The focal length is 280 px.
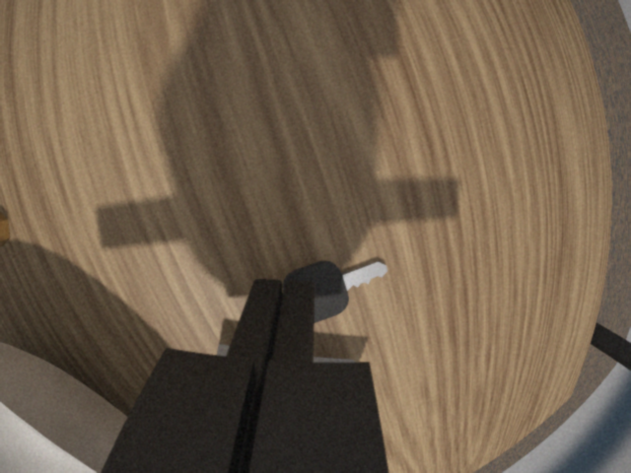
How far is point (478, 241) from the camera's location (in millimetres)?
119

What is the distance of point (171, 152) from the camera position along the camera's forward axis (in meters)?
0.089

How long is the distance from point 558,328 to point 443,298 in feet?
0.472

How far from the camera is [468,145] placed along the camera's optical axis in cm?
10.7

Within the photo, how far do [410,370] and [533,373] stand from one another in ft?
0.470

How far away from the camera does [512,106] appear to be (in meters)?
0.106

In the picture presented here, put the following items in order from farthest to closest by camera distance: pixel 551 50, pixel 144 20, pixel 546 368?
pixel 546 368, pixel 551 50, pixel 144 20

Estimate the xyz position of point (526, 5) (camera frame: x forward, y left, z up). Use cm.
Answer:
(9.2, -12.7, 13.8)

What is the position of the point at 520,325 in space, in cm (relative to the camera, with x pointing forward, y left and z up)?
(14.2, -13.2, -5.8)

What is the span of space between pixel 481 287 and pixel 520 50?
13.1cm

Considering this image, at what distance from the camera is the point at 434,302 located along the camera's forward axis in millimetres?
122

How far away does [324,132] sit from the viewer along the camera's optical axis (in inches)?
3.79

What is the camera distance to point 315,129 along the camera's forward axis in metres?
0.096

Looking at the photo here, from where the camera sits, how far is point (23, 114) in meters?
0.069

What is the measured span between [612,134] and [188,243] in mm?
2896

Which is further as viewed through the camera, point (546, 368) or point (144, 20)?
point (546, 368)

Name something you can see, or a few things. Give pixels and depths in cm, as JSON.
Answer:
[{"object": "bowl", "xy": [65, 409], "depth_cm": 5.7}, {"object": "key", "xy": [334, 284], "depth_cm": 10.7}]

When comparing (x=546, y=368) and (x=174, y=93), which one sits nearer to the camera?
(x=174, y=93)
